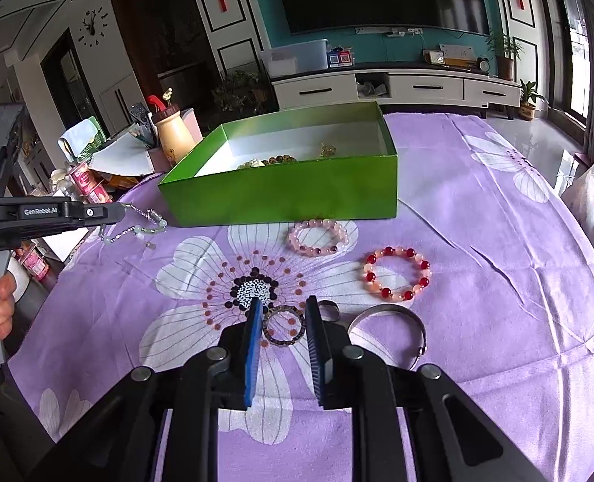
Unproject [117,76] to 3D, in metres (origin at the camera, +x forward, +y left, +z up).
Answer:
(1.805, 1.892, 1.765)

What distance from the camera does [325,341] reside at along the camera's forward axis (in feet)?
0.269

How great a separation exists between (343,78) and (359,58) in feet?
1.238

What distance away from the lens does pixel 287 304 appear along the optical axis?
20.9 centimetres

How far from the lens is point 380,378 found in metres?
0.061

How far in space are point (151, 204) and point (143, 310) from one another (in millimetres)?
245

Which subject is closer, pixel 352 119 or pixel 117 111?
pixel 352 119

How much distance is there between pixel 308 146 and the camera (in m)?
0.420

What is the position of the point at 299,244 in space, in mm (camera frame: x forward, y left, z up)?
(253, -2, -3)

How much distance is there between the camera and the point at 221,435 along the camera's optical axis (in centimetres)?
13.5

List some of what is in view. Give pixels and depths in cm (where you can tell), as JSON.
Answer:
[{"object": "dark bead ring", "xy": [284, 326]}, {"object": "box", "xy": [290, 193], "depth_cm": 25.6}, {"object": "pink bead bracelet", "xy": [319, 237]}, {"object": "silver bangle", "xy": [390, 326]}, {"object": "small ring", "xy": [329, 308]}]

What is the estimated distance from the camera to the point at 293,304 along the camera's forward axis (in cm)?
20.9

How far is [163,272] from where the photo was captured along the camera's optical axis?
10.56 inches

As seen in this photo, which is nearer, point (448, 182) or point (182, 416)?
point (182, 416)

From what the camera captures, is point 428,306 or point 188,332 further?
point 188,332

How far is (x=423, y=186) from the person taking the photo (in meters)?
0.285

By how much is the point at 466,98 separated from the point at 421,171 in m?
1.827

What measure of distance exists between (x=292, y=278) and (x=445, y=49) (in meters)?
2.268
